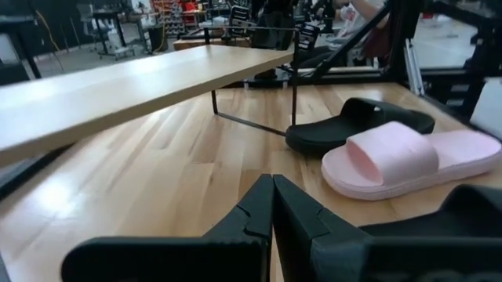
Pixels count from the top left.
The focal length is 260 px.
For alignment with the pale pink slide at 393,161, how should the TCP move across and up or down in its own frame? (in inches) right 6.1 inches, then down 2.6 inches
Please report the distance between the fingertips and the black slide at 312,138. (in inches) roughly 11.4 inches
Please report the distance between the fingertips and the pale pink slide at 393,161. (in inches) roughly 9.6 inches
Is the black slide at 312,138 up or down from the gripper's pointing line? down
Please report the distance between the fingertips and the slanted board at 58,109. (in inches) roughly 8.4 inches
